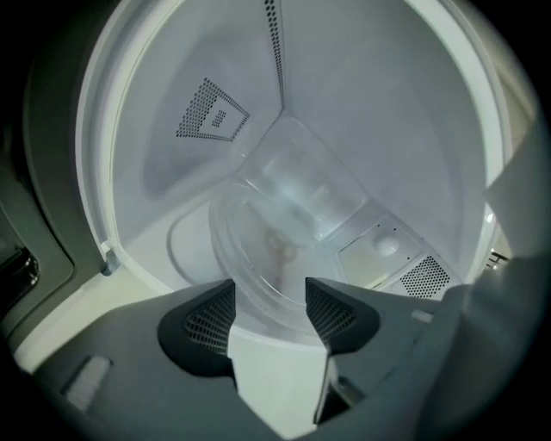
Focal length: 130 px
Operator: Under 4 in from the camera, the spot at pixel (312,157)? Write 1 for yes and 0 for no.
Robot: 0
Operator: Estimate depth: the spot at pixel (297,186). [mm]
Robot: 280
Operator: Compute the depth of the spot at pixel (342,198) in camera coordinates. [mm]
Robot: 265
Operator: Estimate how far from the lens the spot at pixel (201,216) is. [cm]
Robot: 14.1
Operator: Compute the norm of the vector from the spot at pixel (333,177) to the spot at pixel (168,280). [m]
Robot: 0.298
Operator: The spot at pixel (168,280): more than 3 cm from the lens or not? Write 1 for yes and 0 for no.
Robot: 1
